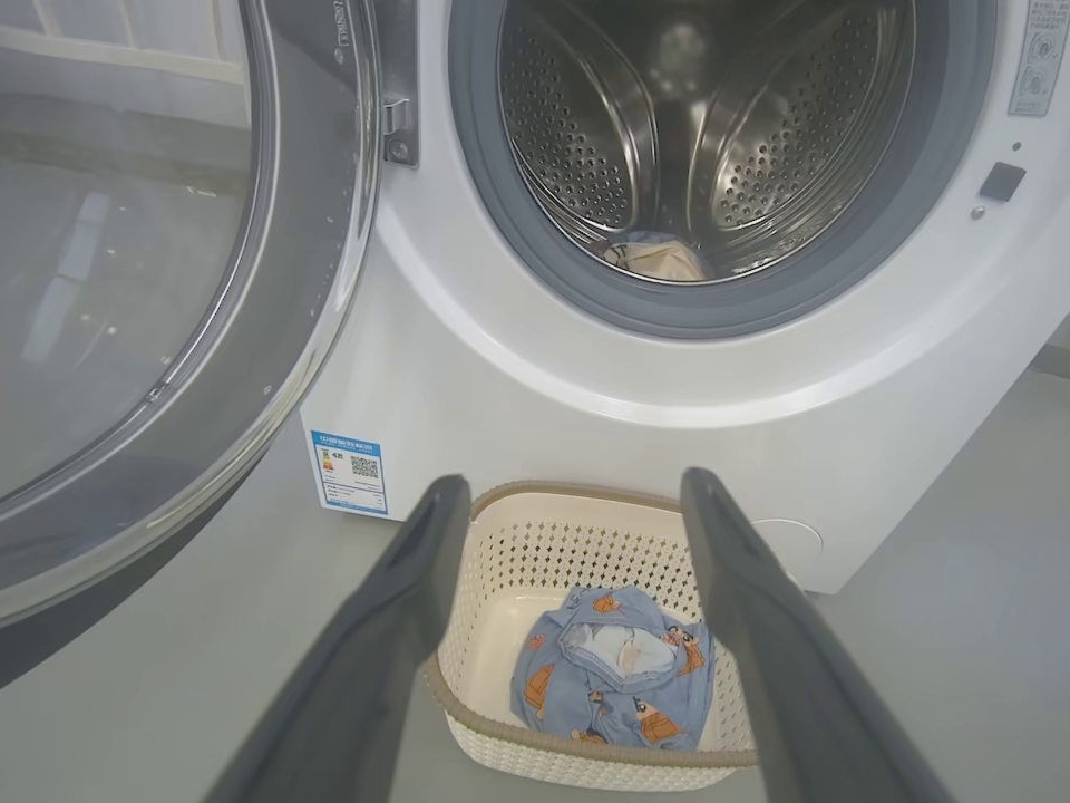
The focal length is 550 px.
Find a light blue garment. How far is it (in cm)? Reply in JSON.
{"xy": [613, 678], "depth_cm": 46.3}
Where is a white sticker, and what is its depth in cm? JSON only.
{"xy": [346, 455], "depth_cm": 51.0}
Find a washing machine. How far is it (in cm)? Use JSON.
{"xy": [573, 336], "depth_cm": 44.4}
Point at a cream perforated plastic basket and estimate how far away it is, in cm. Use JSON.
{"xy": [558, 537], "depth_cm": 53.2}
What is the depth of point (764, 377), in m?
0.453
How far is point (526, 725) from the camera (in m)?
0.447
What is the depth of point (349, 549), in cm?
56.2
